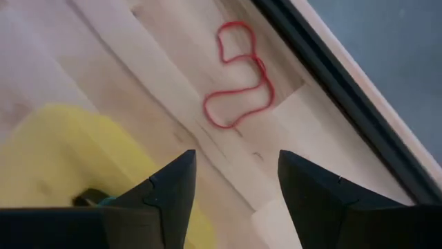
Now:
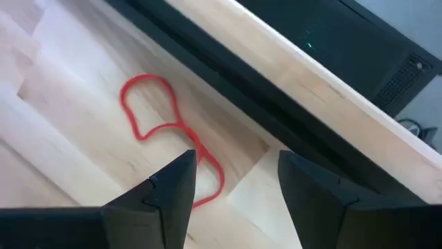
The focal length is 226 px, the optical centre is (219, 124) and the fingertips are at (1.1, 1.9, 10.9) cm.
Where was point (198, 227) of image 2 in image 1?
[249, 126]
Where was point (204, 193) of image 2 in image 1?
[257, 105]
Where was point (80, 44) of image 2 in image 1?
out of view
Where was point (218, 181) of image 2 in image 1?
[268, 99]
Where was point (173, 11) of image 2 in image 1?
out of view
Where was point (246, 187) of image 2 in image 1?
[287, 106]
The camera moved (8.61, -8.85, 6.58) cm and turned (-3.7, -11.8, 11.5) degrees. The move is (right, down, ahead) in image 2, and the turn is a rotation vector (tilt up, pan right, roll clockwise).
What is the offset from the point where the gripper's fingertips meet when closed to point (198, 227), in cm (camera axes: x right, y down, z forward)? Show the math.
Match in image 1: (249, 126)
Lens distortion: small
Without the rotation = (249, 126) rotated by (3.7, 11.8, -11.5) degrees = (297, 100)
Disparity in y = 100 - 227 = -127 px
Pixels from centre = 100 - 124 = -24 px
Depth = (focal length * move down - pixels from centre * move ahead) / disparity = (226 * (-8.85) - (-24) * 6.58) / (-127) = (-2000.1 - (-157.92)) / (-127) = -1842.18 / (-127) = 14.5 cm
Right of the camera = (x - centre x) * depth / focal length = (198 - 219) * 14.5 / 226 = -1.3 cm
Down from the camera = (y - centre y) * depth / focal length = (227 - 124) * 14.5 / 226 = 6.6 cm
Offset = (right, down, depth) - fingertips = (-1.3, 6.6, 14.5) - (1.1, 1.9, 10.9) = (-2.4, 4.7, 3.6) cm
Between the fingers? no
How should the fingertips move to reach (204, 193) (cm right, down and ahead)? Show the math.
Match in image 1: (257, 105)
Lens distortion: small
Without the rotation = (257, 105) rotated by (3.7, 11.8, -11.5) degrees = (301, 76)
Disparity in y = 76 - 193 = -117 px
Pixels from centre = 76 - 124 = -48 px
Depth = (focal length * move down - pixels from centre * move ahead) / disparity = (226 * (-8.85) - (-48) * 6.58) / (-117) = (-2000.1 - (-315.84)) / (-117) = -1684.26 / (-117) = 14.4 cm
Right of the camera = (x - centre x) * depth / focal length = (204 - 219) * 14.4 / 226 = -1.0 cm
Down from the camera = (y - centre y) * depth / focal length = (193 - 124) * 14.4 / 226 = 4.4 cm
Offset = (right, down, depth) - fingertips = (-1.0, 4.4, 14.4) - (1.1, 1.9, 10.9) = (-2.1, 2.5, 3.5) cm
Between the fingers? no
